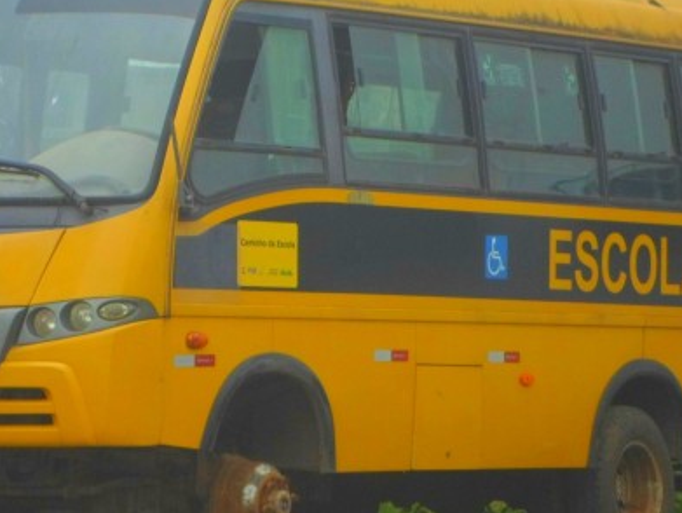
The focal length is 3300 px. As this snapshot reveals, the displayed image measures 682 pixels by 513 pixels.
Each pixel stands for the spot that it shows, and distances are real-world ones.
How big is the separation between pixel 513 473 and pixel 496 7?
2553mm

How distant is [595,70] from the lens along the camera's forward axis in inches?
707

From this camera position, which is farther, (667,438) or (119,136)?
(667,438)

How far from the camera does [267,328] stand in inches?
571

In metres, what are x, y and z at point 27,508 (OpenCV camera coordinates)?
(-1.39, 1.12, 14.63)

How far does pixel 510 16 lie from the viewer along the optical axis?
56.5 ft

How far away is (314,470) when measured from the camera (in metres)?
15.0

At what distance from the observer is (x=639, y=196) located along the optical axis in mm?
18017

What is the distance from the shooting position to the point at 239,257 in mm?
14288

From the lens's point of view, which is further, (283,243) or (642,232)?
(642,232)

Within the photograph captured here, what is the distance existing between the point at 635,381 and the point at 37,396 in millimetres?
5480

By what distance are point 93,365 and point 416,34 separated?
3.58m

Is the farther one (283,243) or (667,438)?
(667,438)

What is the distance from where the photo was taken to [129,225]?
44.4ft

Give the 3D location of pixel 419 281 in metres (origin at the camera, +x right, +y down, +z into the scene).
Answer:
(0.38, 0.12, 15.80)

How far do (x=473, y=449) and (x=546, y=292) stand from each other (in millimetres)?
1099

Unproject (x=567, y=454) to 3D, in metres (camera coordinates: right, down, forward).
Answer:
(1.19, 1.04, 17.30)

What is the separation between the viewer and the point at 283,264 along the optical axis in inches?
577

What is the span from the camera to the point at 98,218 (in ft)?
44.4

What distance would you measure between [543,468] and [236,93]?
3.58 metres

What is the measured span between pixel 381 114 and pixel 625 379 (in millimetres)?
2753
